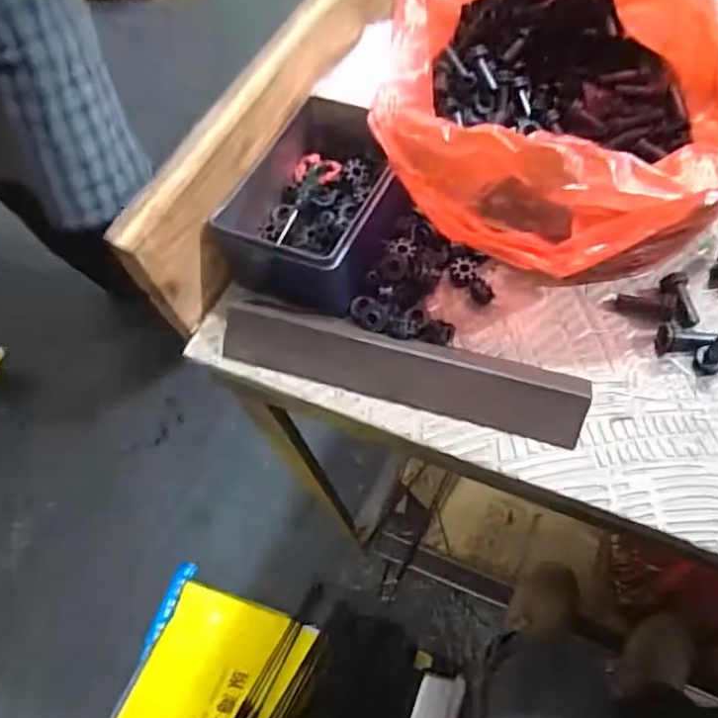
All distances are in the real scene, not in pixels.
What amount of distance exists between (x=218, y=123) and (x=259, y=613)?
0.921 metres

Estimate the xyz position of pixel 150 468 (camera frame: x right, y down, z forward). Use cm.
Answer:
(-44.7, 24.0, 129.8)

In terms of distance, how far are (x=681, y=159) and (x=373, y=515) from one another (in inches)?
32.80

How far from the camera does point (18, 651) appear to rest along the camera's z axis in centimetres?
112.7

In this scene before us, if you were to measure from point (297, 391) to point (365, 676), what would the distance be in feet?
2.565

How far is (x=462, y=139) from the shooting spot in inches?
12.17

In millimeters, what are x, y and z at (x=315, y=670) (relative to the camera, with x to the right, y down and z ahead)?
(-72, 547, 1005)

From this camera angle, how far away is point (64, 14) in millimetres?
852

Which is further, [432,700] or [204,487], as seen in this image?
[204,487]

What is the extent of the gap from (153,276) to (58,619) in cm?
103.0

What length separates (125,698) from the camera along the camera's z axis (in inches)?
40.82

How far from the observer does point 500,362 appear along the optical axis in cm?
37.8

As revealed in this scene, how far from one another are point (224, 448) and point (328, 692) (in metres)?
0.548

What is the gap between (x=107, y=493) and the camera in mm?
1281

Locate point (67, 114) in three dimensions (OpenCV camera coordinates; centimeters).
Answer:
(-40.9, -34.7, 87.7)

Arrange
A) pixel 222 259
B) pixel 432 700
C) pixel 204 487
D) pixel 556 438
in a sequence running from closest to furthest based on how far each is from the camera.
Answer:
1. pixel 556 438
2. pixel 222 259
3. pixel 432 700
4. pixel 204 487

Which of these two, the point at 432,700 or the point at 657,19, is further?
the point at 432,700

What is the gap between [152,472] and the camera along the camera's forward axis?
129.3 cm

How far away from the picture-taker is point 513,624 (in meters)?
0.855

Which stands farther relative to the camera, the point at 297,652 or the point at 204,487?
the point at 204,487

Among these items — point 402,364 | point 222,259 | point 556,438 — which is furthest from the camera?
point 222,259

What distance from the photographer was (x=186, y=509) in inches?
49.30

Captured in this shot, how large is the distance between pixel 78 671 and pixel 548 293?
110.7 centimetres
